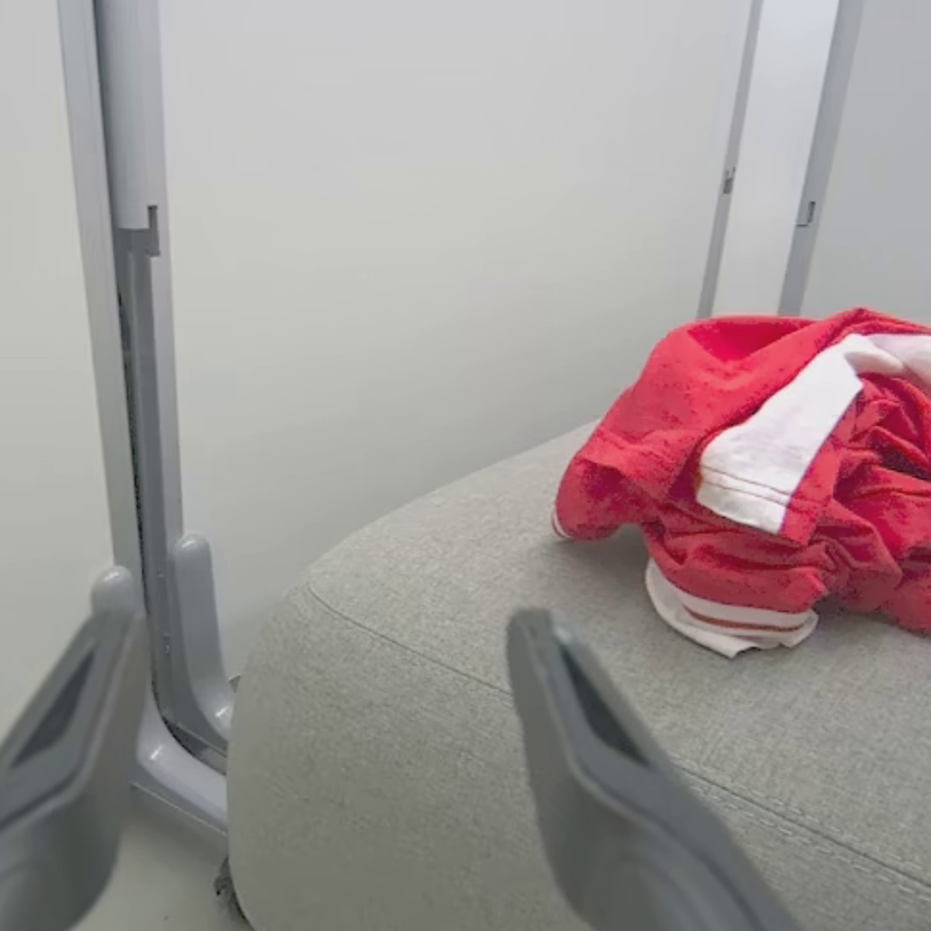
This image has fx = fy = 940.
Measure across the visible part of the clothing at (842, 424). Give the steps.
Real size ≈ 13.2 cm
Endpoints: (830, 318), (864, 608)
Size in the image = √((864 - 830)² + (608 - 318)²) = 292 px
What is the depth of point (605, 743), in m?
0.084
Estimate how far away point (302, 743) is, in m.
0.494
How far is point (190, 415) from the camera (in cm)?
75.7
